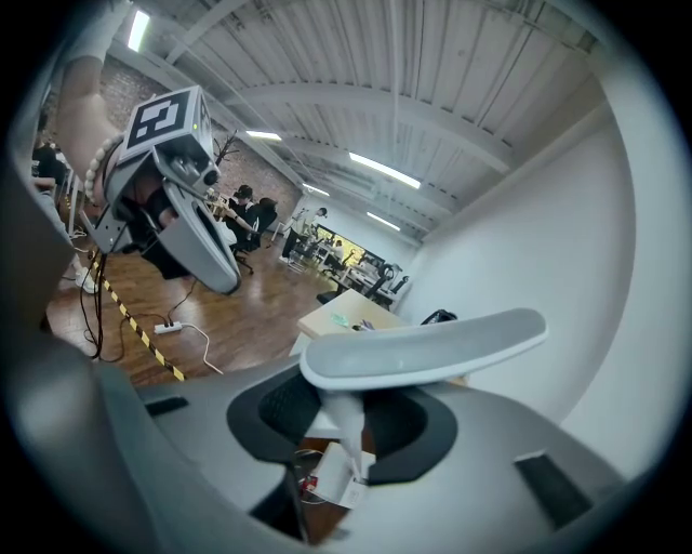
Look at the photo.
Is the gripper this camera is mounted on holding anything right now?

nothing that I can see

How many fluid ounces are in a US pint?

There are 16 US fluid ounces in a US pint.

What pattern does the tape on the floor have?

It has black and yellow diagonal stripes.

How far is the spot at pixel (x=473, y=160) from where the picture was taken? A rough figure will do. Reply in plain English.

The spot at pixel (x=473, y=160) sits 5 feet from the camera.

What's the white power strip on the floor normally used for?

plugging in several electrical devices

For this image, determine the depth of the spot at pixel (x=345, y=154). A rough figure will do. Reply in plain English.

Relative to the camera, the spot at pixel (x=345, y=154) sits at a depth of 11 feet.

